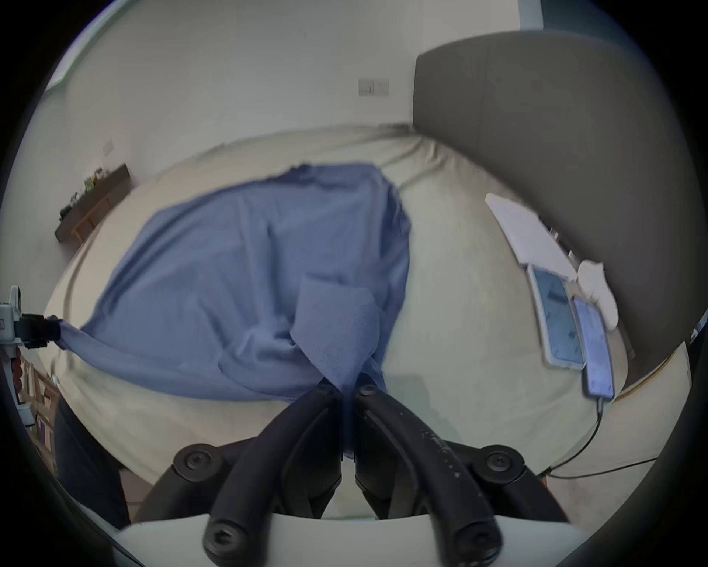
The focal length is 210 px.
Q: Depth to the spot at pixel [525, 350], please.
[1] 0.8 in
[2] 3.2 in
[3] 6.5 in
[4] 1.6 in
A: [3] 6.5 in
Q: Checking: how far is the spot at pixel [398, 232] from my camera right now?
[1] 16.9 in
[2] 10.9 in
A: [2] 10.9 in
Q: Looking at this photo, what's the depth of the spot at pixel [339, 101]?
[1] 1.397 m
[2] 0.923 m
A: [2] 0.923 m
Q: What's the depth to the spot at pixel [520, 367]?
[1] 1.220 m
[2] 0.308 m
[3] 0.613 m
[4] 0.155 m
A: [4] 0.155 m
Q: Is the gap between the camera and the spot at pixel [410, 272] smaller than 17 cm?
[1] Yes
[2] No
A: [2] No
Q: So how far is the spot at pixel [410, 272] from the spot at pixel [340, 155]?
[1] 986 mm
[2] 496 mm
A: [2] 496 mm
